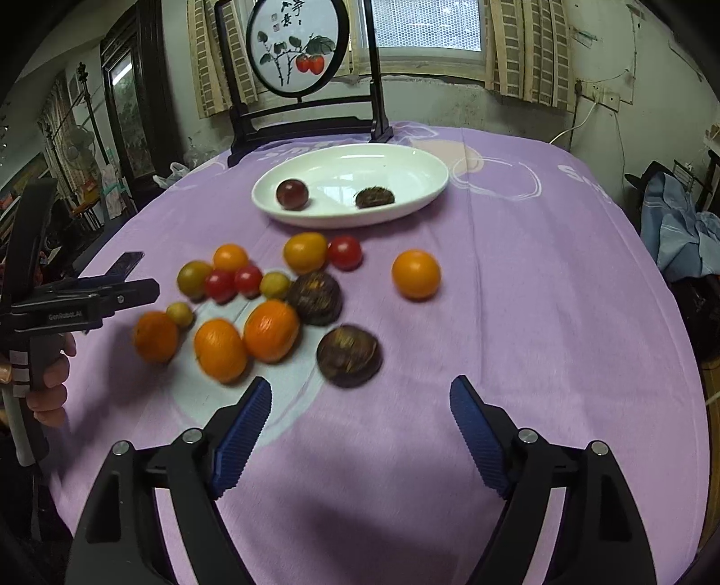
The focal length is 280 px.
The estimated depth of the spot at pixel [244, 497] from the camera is 5.0in.
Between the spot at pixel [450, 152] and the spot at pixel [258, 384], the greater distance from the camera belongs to the spot at pixel [450, 152].
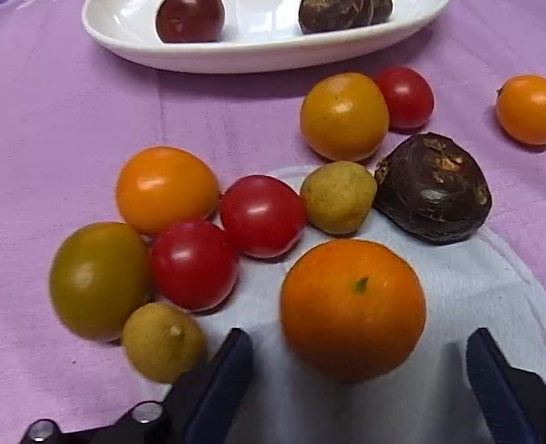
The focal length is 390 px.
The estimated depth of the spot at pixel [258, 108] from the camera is 7.4in.
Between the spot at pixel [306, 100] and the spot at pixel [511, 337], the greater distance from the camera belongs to the spot at pixel [306, 100].
